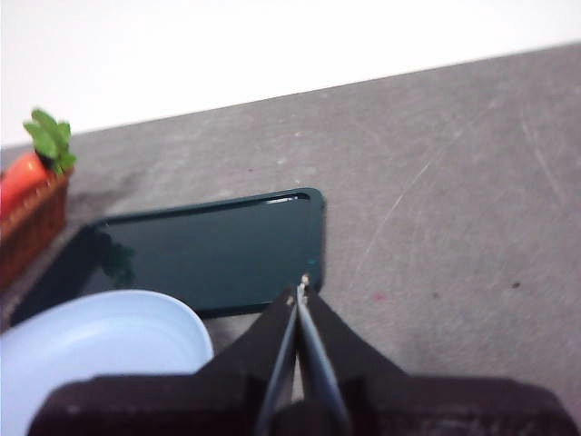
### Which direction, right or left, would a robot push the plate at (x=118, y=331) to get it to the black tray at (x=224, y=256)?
right

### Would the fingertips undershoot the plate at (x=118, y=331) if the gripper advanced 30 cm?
no

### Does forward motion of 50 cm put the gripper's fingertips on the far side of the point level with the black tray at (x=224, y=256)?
yes

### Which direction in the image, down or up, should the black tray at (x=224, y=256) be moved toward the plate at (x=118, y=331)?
down

